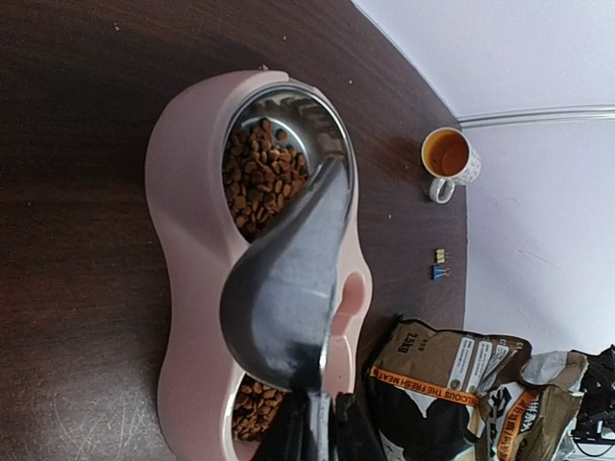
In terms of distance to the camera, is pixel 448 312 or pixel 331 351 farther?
pixel 448 312

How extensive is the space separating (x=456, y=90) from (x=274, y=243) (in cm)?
76.2

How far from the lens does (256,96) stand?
171 mm

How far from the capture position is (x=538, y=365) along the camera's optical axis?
30.5cm

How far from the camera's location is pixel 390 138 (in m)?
0.425

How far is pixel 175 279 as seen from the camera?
177 mm

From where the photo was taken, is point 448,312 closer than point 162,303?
No

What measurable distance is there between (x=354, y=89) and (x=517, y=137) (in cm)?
69.1

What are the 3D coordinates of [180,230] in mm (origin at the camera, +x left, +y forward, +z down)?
(73, 164, -5)

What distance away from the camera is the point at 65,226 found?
13.1 cm

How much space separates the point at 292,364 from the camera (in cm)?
8.5

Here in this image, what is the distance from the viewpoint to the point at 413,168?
1.625 feet

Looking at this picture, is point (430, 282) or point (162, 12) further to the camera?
point (430, 282)

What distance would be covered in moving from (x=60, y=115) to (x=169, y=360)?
0.153 meters

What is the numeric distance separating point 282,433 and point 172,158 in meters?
0.142

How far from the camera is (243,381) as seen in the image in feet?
0.654

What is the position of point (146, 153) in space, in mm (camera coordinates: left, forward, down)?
(99, 167, -51)

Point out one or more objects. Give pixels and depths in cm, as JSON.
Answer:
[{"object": "scoop", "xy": [283, 298], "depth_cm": 8.6}]
